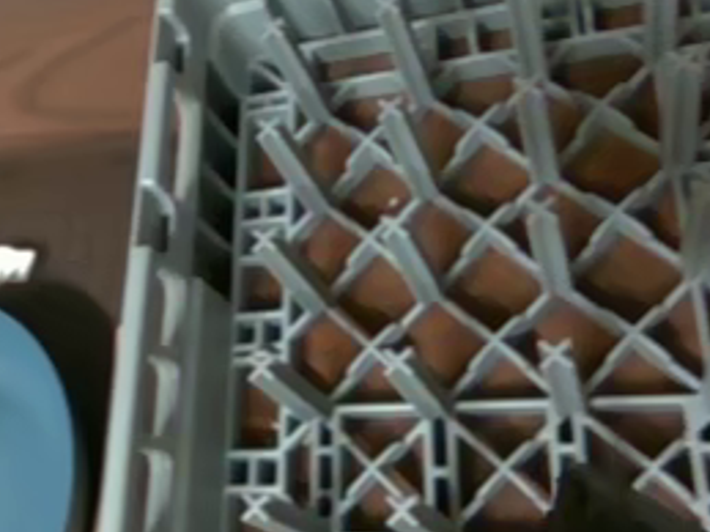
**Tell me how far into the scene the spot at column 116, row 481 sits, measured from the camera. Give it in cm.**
approx. 33.5 centimetres

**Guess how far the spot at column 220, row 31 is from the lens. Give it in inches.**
approx. 18.2 inches

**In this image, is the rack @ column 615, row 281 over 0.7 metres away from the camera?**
no

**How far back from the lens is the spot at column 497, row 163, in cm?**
approx. 44.1 centimetres

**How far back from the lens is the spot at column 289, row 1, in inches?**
approx. 18.2 inches

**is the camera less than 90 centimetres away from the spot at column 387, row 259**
yes

